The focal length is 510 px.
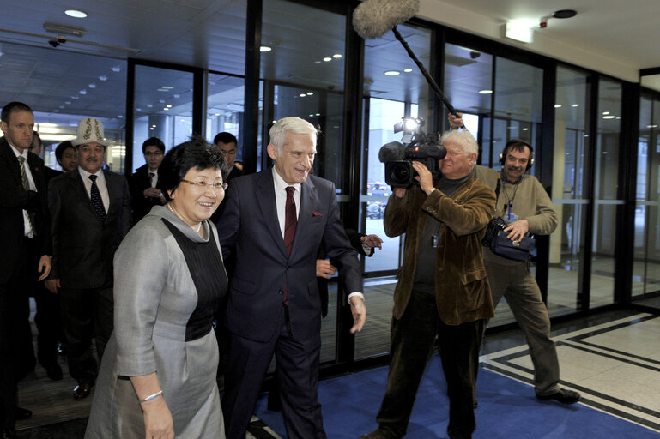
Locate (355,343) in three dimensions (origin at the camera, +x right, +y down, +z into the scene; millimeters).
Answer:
(230, 1109, 4539)

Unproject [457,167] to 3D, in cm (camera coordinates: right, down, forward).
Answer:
(67, -27, 267)

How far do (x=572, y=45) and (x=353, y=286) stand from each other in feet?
15.7

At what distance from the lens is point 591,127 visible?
6078mm

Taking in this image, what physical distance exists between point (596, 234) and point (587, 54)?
2201mm

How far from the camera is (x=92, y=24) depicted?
5.34 m

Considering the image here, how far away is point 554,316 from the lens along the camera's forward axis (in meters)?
5.80

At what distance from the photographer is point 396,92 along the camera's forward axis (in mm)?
4434

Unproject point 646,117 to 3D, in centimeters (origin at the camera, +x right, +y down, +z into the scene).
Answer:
(419, -136, 671)

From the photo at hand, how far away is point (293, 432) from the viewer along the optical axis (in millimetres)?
2215

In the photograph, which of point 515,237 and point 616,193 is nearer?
point 515,237

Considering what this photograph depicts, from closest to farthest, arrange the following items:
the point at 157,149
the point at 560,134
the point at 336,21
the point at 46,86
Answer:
1. the point at 336,21
2. the point at 157,149
3. the point at 560,134
4. the point at 46,86

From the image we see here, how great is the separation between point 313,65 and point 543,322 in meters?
2.49

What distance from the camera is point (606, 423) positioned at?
325cm

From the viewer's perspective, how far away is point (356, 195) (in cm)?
399

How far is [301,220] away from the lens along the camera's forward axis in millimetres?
2248

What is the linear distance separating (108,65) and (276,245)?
22.7 ft

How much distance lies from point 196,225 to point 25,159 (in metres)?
1.92

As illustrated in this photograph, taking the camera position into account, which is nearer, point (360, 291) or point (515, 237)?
point (360, 291)

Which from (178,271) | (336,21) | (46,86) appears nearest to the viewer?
(178,271)

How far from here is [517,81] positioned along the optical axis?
528 cm

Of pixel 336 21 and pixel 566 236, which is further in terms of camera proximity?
pixel 566 236

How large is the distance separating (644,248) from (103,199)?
6701 mm
